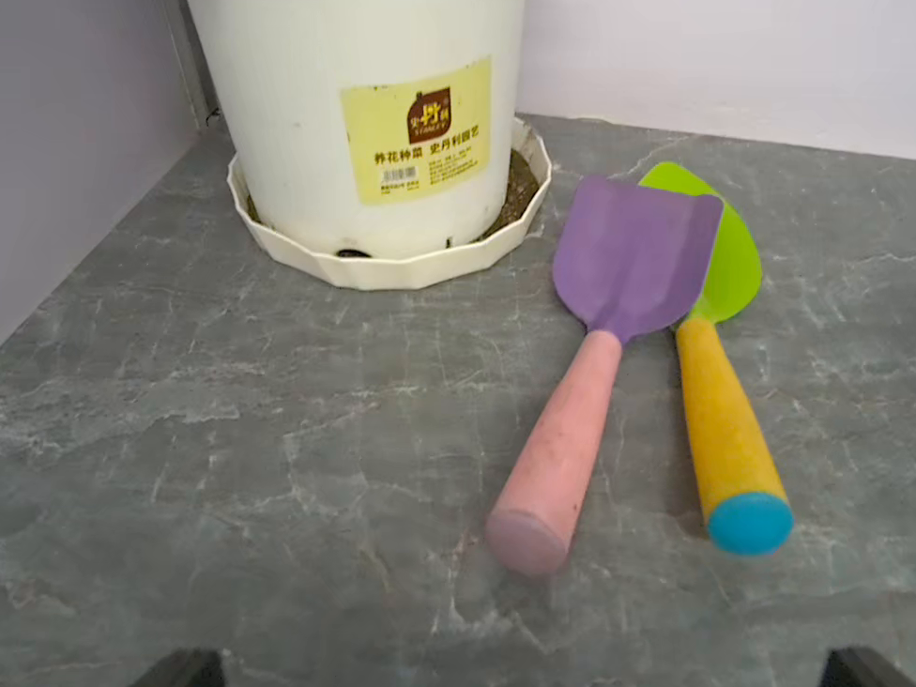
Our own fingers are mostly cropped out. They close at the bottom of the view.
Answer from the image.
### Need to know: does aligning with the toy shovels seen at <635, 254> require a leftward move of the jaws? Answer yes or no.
no

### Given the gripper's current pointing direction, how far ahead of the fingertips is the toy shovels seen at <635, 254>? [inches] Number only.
8.7

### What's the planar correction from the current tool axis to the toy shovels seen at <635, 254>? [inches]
2.5 to the right, 0.8 down

